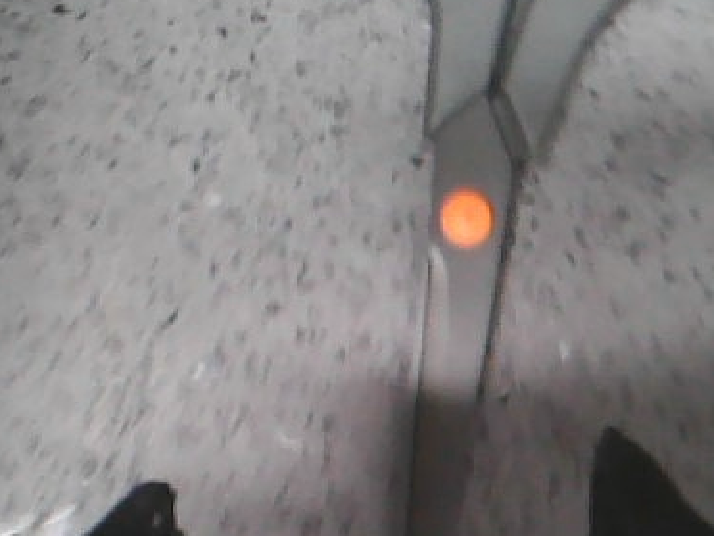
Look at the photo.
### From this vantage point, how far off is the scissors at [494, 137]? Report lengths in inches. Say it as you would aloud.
Seven inches.

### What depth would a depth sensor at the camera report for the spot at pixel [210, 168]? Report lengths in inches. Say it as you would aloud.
Seven inches.

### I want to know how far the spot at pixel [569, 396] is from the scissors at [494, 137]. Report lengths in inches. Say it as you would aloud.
Two inches.

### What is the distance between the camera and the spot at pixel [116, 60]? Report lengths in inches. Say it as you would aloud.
Eight inches.

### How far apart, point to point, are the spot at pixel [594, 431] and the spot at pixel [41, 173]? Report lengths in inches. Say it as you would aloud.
Five inches.

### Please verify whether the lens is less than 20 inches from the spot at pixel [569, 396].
Yes.

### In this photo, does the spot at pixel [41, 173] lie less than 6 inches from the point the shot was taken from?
No.

